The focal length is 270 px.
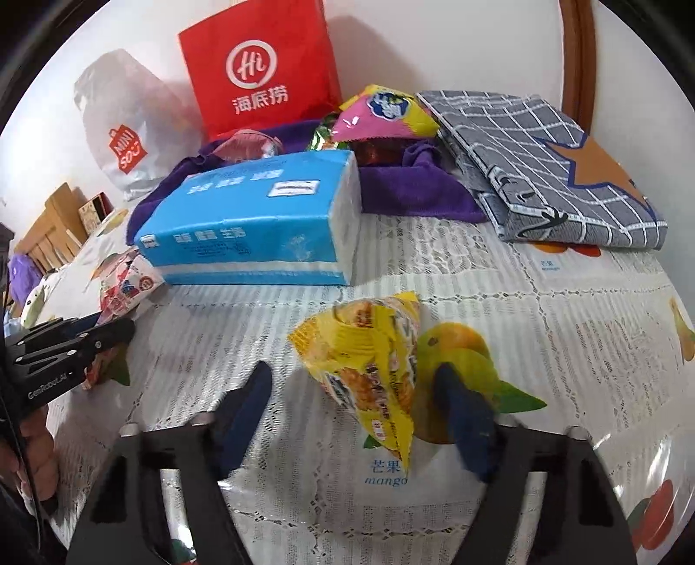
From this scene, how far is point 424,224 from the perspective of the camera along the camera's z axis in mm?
193

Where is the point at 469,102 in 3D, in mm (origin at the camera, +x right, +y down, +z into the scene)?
(179, -296, 301)

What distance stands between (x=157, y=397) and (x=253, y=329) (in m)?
0.079

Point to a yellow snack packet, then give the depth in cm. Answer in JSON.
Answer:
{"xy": [369, 365], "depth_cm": 8.4}

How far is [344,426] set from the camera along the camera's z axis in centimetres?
10.7

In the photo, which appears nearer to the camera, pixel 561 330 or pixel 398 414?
pixel 398 414

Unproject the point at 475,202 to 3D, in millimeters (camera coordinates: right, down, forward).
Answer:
(100, -76, 193)

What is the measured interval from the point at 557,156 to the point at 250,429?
40.0 cm

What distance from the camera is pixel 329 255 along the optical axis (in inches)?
5.46

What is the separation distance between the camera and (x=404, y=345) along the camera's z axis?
9.1cm

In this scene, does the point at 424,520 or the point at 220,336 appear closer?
the point at 424,520

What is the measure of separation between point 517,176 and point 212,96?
44.3 centimetres

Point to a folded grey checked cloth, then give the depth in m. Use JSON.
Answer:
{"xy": [547, 165], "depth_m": 0.215}

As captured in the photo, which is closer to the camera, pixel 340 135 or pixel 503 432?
pixel 503 432

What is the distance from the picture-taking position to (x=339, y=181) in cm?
13.6

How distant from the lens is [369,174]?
0.187m

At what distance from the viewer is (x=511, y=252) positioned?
0.166 metres

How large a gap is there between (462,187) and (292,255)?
0.144 m

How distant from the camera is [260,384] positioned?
0.313 ft
